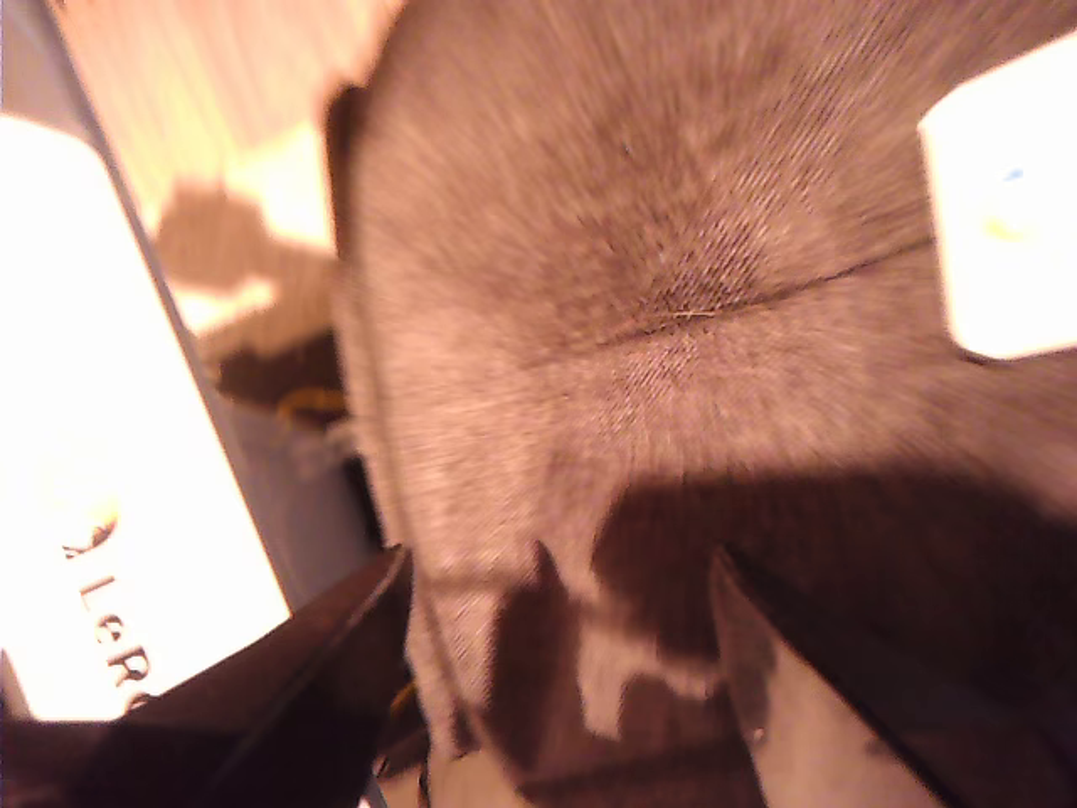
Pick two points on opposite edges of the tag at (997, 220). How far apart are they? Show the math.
True size: about 4.8 cm
Opposite edges: (997, 68), (997, 359)
Size in the image = 359 - 68 = 291 px
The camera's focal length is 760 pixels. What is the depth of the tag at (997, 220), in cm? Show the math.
Distance from the camera = focal length * true size / size in the image = 760 * 4.8 / 291 = 12.5 cm
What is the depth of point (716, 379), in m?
0.17
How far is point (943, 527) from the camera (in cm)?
14.3
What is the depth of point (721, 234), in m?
0.16
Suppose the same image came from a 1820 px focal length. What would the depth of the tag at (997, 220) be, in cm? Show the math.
Distance from the camera = focal length * true size / size in the image = 1820 * 4.8 / 291 = 30.0 cm
